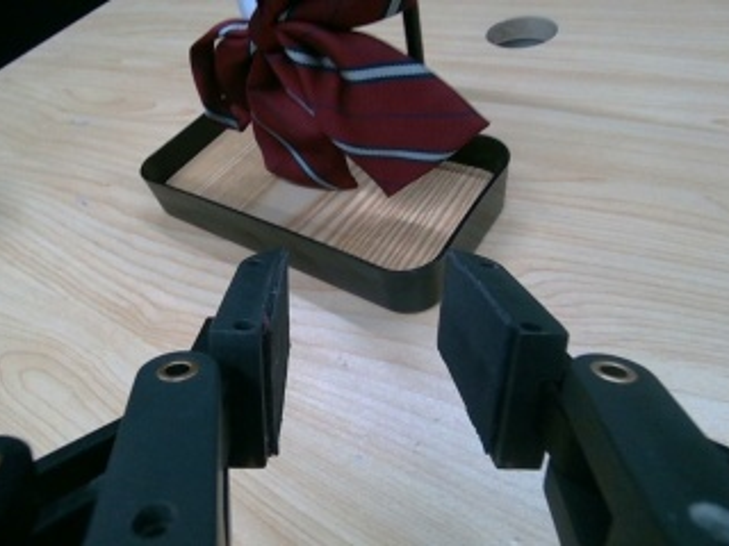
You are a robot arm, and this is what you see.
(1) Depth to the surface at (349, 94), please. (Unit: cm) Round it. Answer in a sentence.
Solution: The depth of the surface at (349, 94) is 21 centimeters.
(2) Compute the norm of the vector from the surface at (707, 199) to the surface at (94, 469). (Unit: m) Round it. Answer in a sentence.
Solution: The segment joining the surface at (707, 199) and the surface at (94, 469) has a length of 0.27 meters.
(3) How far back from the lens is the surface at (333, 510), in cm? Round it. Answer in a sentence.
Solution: The surface at (333, 510) is at a depth of 17 centimeters.
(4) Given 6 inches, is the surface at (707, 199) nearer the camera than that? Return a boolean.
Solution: false
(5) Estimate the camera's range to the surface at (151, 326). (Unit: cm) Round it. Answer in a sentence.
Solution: The surface at (151, 326) sits 24 centimeters from the camera.
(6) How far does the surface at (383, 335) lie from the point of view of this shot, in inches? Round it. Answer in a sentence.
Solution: Measured from the camera, the surface at (383, 335) is 9 inches away.
